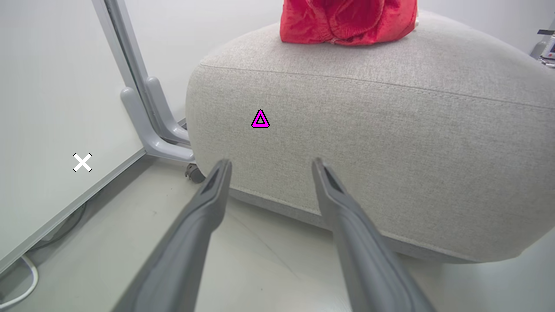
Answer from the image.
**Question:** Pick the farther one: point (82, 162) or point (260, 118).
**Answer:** That's point (82, 162).

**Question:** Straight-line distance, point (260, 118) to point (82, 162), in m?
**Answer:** Approximately 0.42 meters.

